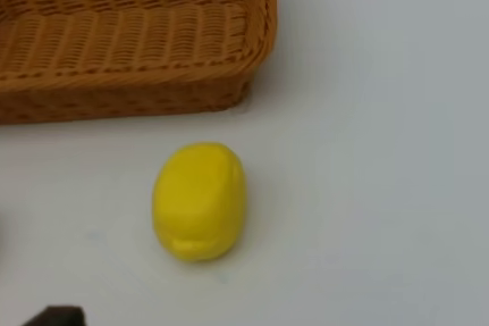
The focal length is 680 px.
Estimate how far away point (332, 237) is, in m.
0.461
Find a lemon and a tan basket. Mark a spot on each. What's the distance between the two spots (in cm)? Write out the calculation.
Lemon: at (199, 195), depth ≈ 42.2 cm
Tan basket: at (145, 26), depth ≈ 64.0 cm
Offset across the image ≈ 16.9 cm
Depth offset = 64.0 − 42.2 = 21.8 cm
Total distance = √(offset across the image² + depth offset²) = √(16.9² + 21.8²) = 27.6 cm
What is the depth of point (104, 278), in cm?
45.4
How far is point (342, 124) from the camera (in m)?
0.534
